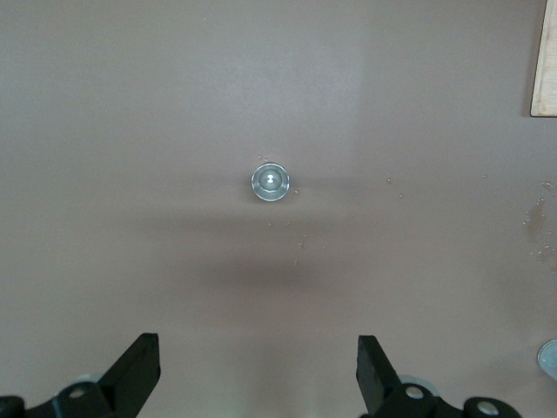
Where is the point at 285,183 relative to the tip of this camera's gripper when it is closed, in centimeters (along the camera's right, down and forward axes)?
(1.7, -11.0, 38.2)

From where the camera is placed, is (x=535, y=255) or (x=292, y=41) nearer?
(x=292, y=41)

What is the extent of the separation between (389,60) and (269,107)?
0.647 ft

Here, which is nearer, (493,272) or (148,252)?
(148,252)

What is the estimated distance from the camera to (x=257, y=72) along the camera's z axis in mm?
508

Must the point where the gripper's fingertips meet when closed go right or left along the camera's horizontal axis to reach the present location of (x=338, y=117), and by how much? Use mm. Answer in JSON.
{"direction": "right", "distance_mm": 100}

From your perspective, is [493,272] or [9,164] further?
[493,272]

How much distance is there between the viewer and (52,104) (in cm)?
50.5

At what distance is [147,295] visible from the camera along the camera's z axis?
1.899ft

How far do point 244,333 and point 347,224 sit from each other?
26.6cm

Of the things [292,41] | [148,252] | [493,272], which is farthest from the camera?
[493,272]

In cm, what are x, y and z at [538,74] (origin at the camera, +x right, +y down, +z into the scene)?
(39.9, -21.5, 52.0)

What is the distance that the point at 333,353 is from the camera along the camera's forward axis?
24.38 inches

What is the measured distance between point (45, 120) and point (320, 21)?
44.2 centimetres

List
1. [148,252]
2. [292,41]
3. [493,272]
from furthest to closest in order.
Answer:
[493,272] > [148,252] > [292,41]

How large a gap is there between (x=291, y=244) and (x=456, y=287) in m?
0.31

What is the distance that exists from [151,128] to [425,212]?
0.46 m

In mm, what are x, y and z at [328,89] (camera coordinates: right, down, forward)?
(72, -190, 518)

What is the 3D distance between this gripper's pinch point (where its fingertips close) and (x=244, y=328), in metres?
0.46

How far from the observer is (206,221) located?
21.85 inches

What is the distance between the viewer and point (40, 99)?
0.50m

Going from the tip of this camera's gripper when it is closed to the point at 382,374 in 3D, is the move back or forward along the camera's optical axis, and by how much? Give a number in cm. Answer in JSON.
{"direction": "back", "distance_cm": 4.9}

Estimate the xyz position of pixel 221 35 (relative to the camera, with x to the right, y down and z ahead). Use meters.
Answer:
(-0.089, -0.263, 0.495)

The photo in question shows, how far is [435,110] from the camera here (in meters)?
0.53

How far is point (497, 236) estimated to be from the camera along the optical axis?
583 millimetres

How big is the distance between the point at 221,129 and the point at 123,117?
0.494ft

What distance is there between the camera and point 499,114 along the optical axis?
53.7cm
